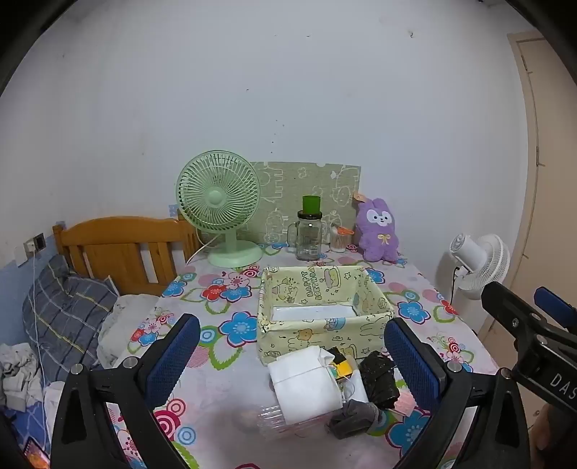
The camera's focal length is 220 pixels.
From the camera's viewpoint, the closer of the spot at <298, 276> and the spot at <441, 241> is the spot at <298, 276>.
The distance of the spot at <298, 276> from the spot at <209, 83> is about 69 cm.
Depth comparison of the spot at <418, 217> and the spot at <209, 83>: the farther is the spot at <418, 217>.
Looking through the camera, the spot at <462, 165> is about 68 cm away.
